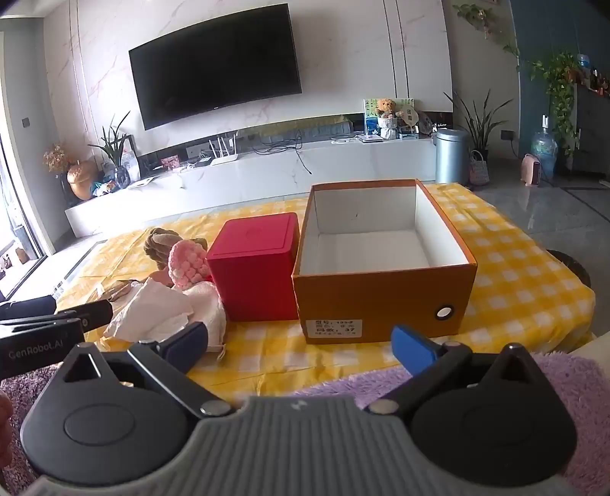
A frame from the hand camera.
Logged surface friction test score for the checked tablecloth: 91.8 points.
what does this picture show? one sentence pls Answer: A two-jawed robot gripper faces a table with a yellow checked cloth, holding an open box, a red box and some bunched fabric items, in a living room.
Is it the case that the spot at pixel [513, 322] is closer to the camera than the spot at pixel [57, 223]? Answer: yes
I want to know how far the spot at pixel [524, 142] is from the camera. I need it in centimetres. Reply in plain English. Answer: The estimated depth of the spot at pixel [524, 142] from the camera is 184 centimeters.
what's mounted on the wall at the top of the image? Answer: a flat-screen TV
Is the orange cardboard box seen at [381, 301] nearer to the point the photo was taken from than the red cube box seen at [256, 275]? Answer: yes
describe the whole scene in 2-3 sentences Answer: A black gripper with blue-tipped fingers is in the foreground, in front of a table covered by a yellow and white checked cloth. On the table are an open orange-brown box with a white interior, a closed red box and a pile of soft fabric items. Behind it is a living room with a wall-mounted TV, a long white console and several plants.
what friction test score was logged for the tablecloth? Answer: 91.8 points
How far is the spot at pixel [420, 179] from me, looking through this camera, in centimetres? Reply in plain English. Answer: From the lens, the spot at pixel [420, 179] is about 186 centimeters away.
